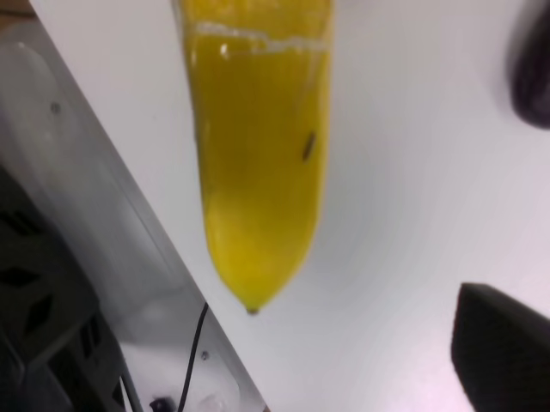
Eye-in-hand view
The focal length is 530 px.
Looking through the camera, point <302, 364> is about 357 millimetres away.
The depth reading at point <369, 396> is 353 millimetres.
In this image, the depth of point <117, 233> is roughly 516 millimetres.
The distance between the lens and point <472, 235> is 311 millimetres.
